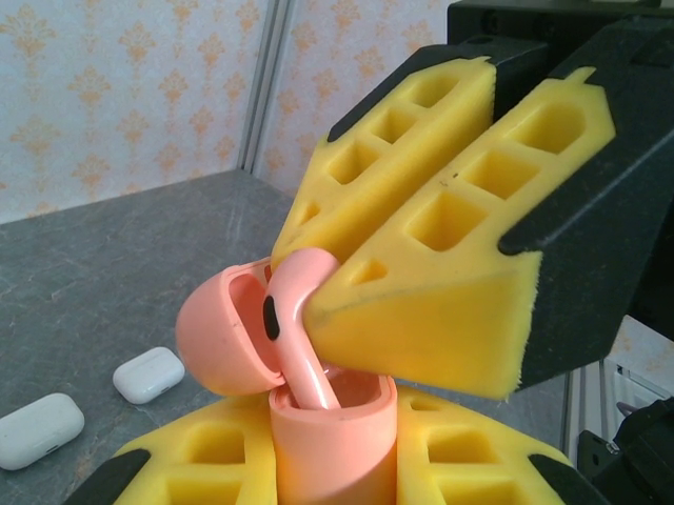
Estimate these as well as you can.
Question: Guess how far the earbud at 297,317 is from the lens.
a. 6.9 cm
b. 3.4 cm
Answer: a

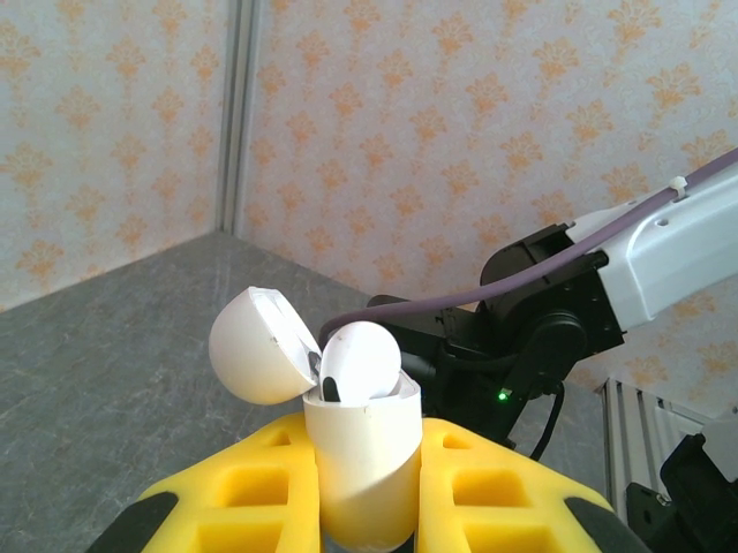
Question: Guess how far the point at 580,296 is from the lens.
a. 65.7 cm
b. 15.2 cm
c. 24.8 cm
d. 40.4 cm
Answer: c

